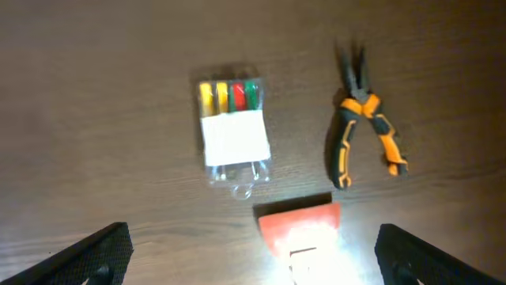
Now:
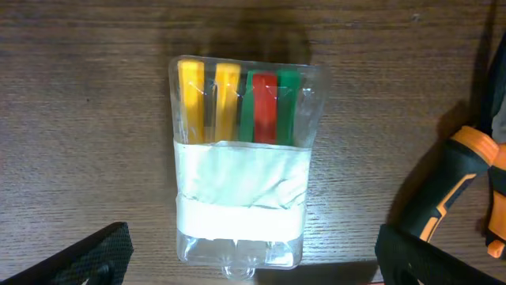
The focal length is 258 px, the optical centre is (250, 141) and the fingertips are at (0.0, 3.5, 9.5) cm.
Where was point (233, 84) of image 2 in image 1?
[225, 89]
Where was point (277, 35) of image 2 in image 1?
[241, 69]
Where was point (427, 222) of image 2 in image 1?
[339, 152]
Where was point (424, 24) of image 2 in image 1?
[307, 56]
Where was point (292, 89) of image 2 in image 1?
[250, 88]
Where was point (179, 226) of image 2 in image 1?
[207, 163]
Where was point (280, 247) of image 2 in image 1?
[258, 165]
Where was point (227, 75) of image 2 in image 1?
[221, 86]
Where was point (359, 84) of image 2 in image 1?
[285, 86]
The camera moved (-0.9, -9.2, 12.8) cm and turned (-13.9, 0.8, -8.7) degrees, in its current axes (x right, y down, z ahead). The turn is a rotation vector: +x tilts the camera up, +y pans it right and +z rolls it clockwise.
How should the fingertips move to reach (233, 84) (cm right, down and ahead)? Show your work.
In image 1: (225, 89)
Lens distortion: small
Corrected for the turn = (225, 89) rotated by (13.9, -0.8, 8.7) degrees = (233, 15)
Shift in y = 15 - 84 = -69 px
Pixels from centre = 15 - 141 = -126 px
Depth = (focal length × move down - pixels from centre × move ahead) / shift = (258 × (-9.2) - (-126) × 12.8) / (-69) = (-2373.6 - (-1612.8)) / (-69) = -760.8 / (-69) = 11.0 cm
Right of the camera = (x - centre x) × depth / focal length = (233 - 250) × 11.0 / 258 = -0.7 cm
Down from the camera = (y - centre y) × depth / focal length = (84 - 141) × 11.0 / 258 = -2.4 cm
Offset = (right, down, depth) - fingertips = (-0.7, -2.4, 11.0) - (0.0, 3.5, 9.5) = (-0.7, -5.9, 1.5) cm
Between the fingers? no
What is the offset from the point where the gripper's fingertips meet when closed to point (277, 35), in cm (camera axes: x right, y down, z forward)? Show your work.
In image 1: (241, 69)
Lens distortion: small
Corrected for the turn = (241, 69) rotated by (13.9, -0.8, 8.7) degrees = (254, -6)
Shift in y = -6 - 35 = -41 px
Pixels from centre = -6 - 141 = -147 px
Depth = (focal length × move down - pixels from centre × move ahead) / shift = (258 × (-9.2) - (-147) × 12.8) / (-41) = (-2373.6 - (-1881.6)) / (-41) = -492 / (-41) = 12.0 cm
Right of the camera = (x - centre x) × depth / focal length = (277 - 250) × 12.0 / 258 = 1.3 cm
Down from the camera = (y - centre y) × depth / focal length = (35 - 141) × 12.0 / 258 = -4.9 cm
Offset = (right, down, depth) - fingertips = (1.3, -4.9, 12.0) - (0.0, 3.5, 9.5) = (1.3, -8.4, 2.5) cm
Between the fingers? no
